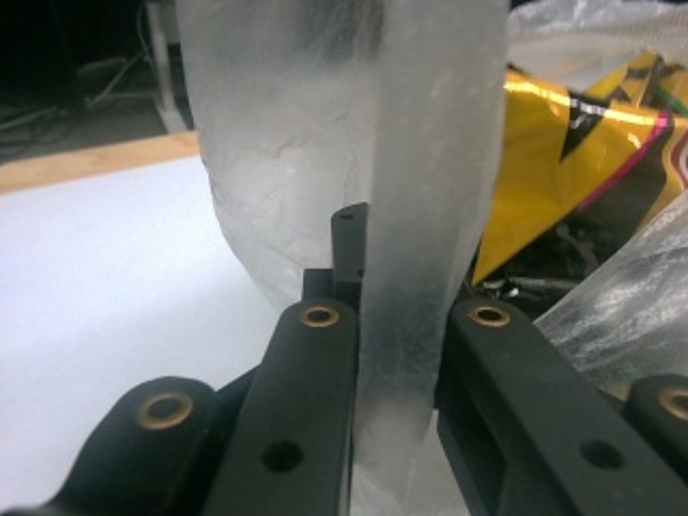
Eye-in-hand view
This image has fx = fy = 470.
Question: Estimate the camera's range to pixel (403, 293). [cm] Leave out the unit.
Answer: 7.8

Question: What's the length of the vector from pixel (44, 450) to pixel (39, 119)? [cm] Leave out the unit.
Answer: 167.6

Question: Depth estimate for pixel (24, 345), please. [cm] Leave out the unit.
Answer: 22.5

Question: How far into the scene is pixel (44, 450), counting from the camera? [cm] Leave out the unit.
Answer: 19.2

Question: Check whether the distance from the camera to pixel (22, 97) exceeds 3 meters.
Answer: No

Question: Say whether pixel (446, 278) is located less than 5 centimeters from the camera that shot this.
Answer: No

